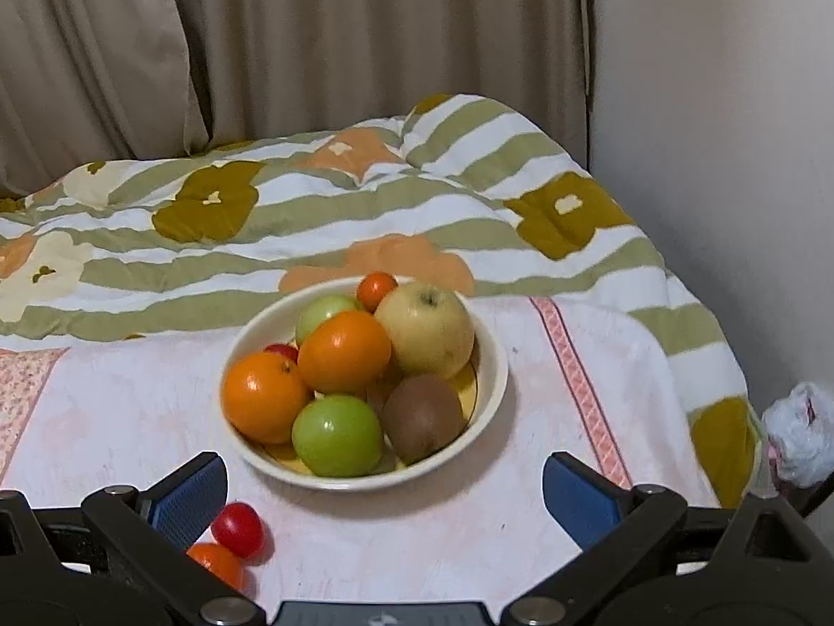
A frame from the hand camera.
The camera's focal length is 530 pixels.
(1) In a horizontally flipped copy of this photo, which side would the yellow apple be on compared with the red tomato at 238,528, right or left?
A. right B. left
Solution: B.
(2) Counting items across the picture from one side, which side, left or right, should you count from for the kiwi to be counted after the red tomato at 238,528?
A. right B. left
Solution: B.
